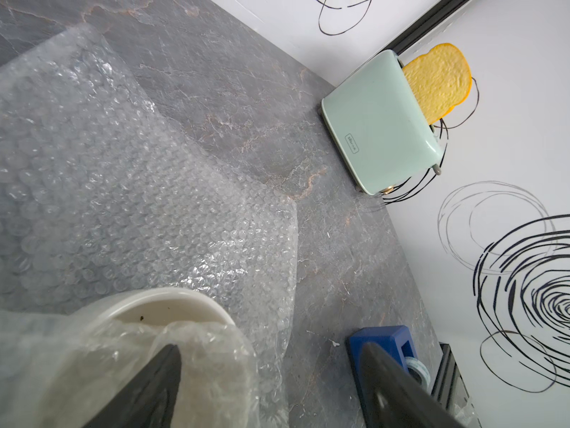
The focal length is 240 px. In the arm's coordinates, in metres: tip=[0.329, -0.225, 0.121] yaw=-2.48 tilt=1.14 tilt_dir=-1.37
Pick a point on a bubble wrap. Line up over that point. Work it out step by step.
Bubble wrap: pixel (106, 193)
Going straight down, the gripper lands at: (154, 351)
Gap right in the picture ≈ -0.056 m
Gap up in the picture ≈ 0.098 m
Picture right, in the arm's axes = (cos(yaw), sin(yaw)) = (cos(-2.48), sin(-2.48)) = (-0.789, -0.614)
Picture up, in the arm's axes = (-sin(yaw), cos(yaw)) = (0.614, -0.789)
Move = gap right × picture right + gap up × picture up = -0.056 × (-0.789, -0.614) + 0.098 × (0.614, -0.789) = (0.104, -0.043) m
Goal = tip + move = (0.329, -0.225) + (0.104, -0.043) = (0.433, -0.268) m
Length of the move = √(0.104² + (-0.043)²) = 0.113 m
Lined up already (within 0.02 m)? 0.113 ≥ 0.02, so no
